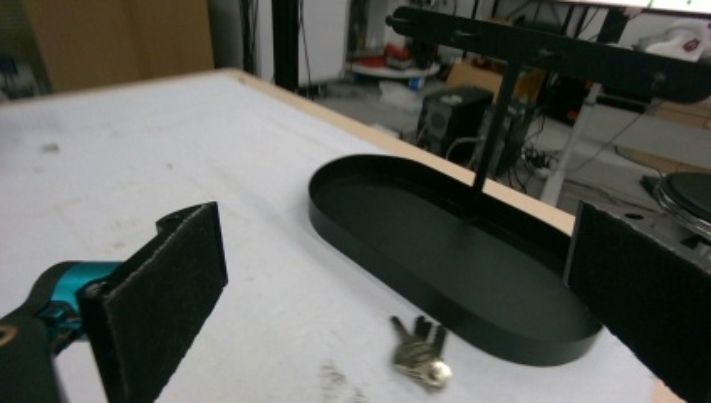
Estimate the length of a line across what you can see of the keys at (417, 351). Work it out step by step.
True size ≈ 3.4 cm
Edges: (394, 353), (441, 351)
Size in pixels = √((441 − 394)² + (353 − 351)²) = 47 px
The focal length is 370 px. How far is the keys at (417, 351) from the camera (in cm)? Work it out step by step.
Depth = focal length × true size / size in pixels = 370 × 3.4 / 47 = 26.8 cm
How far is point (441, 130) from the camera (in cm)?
167.3
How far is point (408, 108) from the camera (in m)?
2.494
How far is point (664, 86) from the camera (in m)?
0.232
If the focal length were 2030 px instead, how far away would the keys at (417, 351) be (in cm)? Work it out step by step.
Depth = focal length × true size / size in pixels = 2030 × 3.4 / 47 = 146.9 cm
